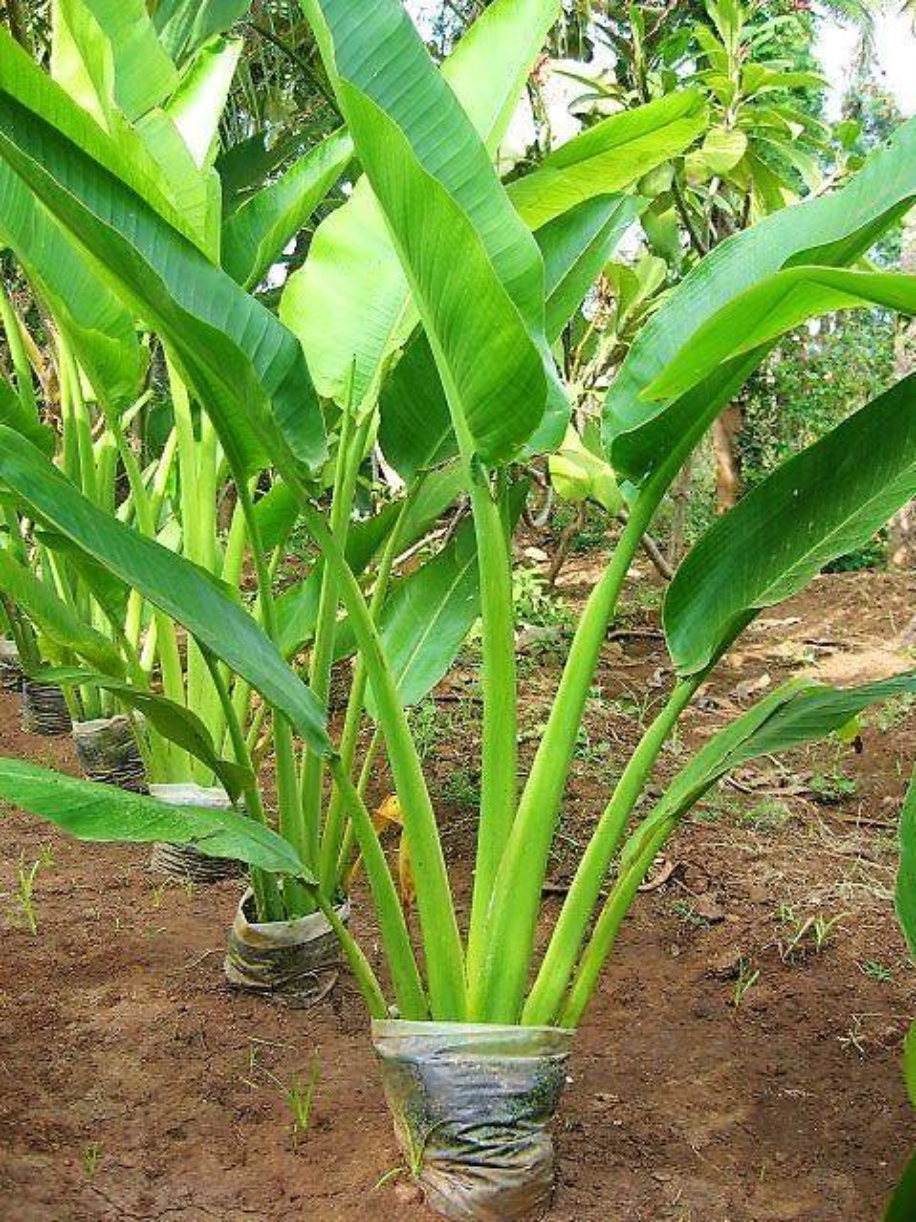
- Where along the depth axis is the plant pot bag at (283, 953), counting from the camera in m?
- About 2.67 m.
- How much distance separates the camera from the green banana-like leaf at (563, 287) in m?
- About 2.56 m.
